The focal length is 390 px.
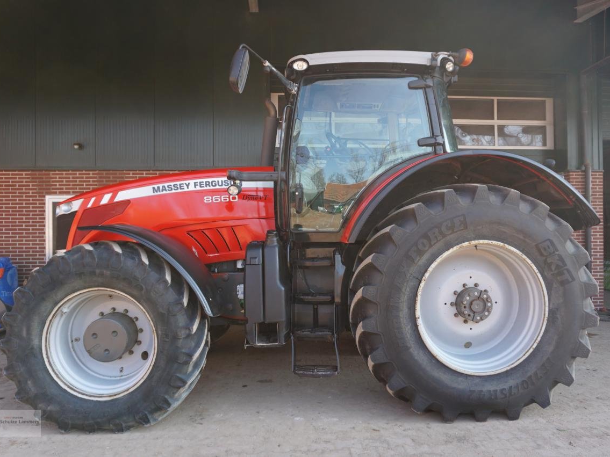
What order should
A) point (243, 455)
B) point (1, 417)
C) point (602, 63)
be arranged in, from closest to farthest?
point (243, 455) → point (1, 417) → point (602, 63)

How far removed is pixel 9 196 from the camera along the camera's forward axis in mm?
5676

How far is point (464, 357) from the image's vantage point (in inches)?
94.7

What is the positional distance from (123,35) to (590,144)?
7066 mm

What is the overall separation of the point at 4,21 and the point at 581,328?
25.0 feet

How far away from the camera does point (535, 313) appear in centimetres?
236

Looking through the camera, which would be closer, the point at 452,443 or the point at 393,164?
the point at 452,443

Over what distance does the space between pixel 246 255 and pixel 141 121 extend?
160 inches

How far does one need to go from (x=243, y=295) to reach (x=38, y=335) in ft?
3.98

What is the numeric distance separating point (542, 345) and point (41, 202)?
6309mm

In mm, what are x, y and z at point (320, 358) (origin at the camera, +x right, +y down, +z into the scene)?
(138, 1151, 3448)

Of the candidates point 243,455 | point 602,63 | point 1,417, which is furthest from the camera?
point 602,63

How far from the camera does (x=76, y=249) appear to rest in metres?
2.37

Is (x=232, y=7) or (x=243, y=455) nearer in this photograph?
(x=243, y=455)

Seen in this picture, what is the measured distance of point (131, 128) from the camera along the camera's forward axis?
5650 mm

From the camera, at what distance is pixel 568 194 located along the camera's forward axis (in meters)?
2.51

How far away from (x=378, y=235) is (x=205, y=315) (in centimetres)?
121

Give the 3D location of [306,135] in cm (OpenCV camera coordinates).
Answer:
(1, -65, 272)

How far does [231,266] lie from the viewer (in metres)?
2.90

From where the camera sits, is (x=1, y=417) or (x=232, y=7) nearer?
(x=1, y=417)

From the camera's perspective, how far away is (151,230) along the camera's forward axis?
273 centimetres

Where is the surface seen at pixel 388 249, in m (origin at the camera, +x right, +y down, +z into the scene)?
(0.49, 0.12, 2.26)

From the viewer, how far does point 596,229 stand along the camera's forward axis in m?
5.80
